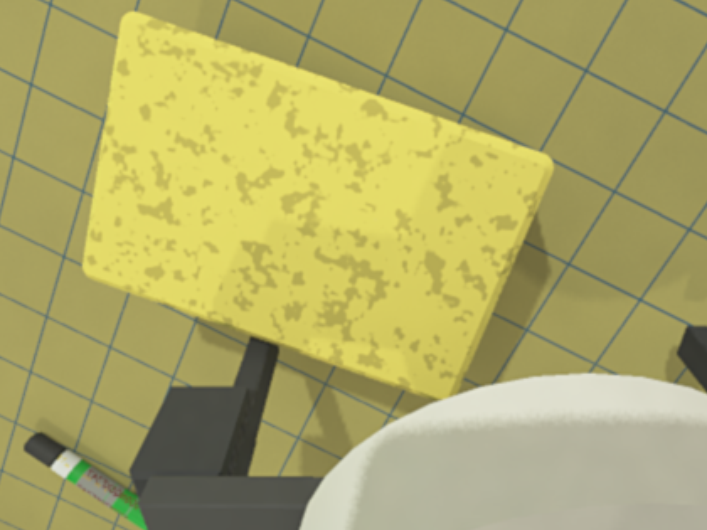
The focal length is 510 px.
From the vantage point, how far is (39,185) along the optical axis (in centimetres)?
16.1

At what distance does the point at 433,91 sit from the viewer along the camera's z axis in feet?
0.44

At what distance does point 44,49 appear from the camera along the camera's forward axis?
149mm

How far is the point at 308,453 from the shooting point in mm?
173

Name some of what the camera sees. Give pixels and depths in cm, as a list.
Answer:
- sponge (305, 209): 10.8 cm
- pen (128, 508): 18.3 cm

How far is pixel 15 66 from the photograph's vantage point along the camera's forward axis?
0.499 feet

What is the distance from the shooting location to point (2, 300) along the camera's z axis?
17.5 cm

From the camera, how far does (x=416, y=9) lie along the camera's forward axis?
131mm
